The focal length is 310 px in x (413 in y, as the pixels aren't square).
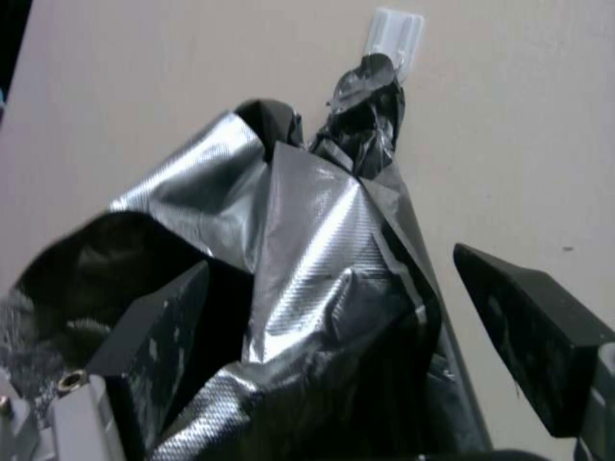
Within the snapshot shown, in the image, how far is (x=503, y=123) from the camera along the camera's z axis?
0.781ft

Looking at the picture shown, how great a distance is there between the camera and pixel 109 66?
16.29 inches

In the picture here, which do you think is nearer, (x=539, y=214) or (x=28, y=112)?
(x=539, y=214)

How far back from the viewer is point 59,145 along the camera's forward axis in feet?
1.445

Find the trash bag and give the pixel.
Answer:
(320,256)

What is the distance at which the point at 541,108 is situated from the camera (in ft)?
0.752

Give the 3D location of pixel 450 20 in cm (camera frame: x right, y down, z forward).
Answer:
(11.8, -13.4, 25.7)

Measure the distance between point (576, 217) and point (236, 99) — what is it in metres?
0.307

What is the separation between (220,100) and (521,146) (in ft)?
0.934

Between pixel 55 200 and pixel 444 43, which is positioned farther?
pixel 55 200

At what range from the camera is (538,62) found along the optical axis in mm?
232

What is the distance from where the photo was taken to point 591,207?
0.705 ft

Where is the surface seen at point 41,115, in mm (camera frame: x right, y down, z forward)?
(-401, -134, 462)

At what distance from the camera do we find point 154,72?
382 millimetres

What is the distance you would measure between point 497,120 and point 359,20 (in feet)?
0.450

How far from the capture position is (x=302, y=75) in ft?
1.002

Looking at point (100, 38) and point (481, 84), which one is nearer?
point (481, 84)

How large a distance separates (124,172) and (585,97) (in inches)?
18.15
